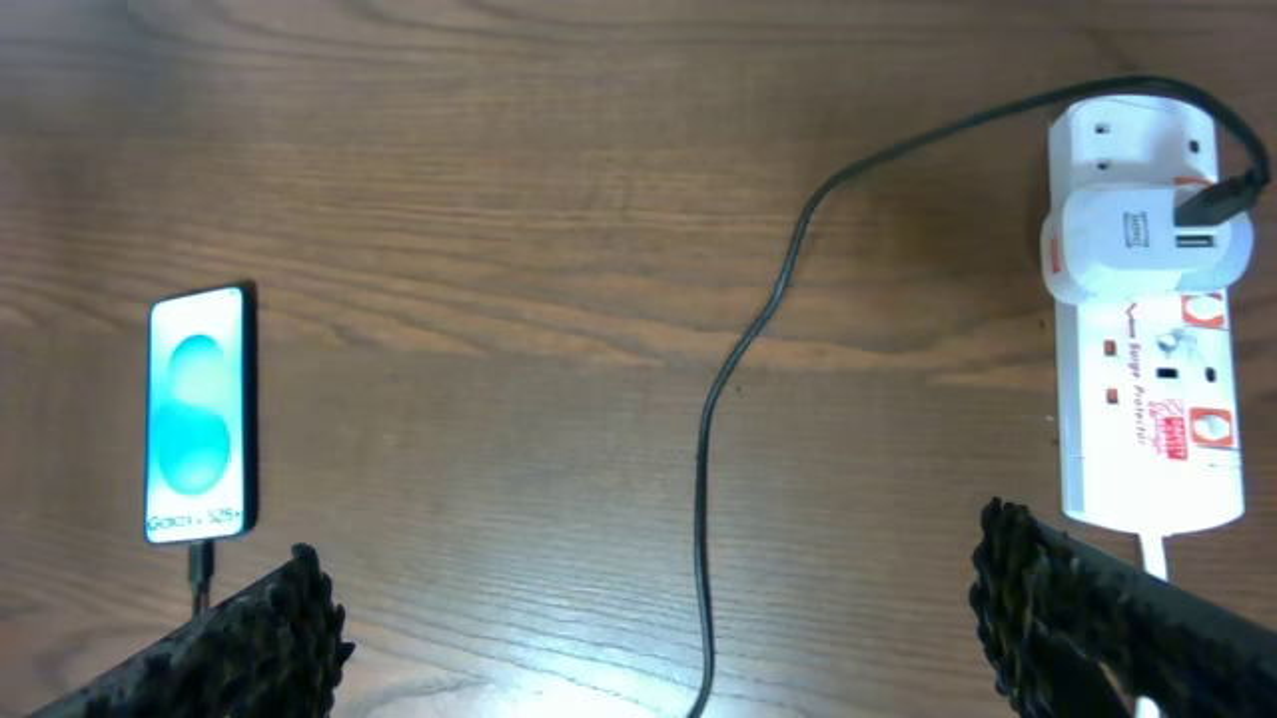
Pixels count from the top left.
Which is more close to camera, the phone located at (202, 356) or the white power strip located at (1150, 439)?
the white power strip
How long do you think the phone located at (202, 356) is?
0.155 metres
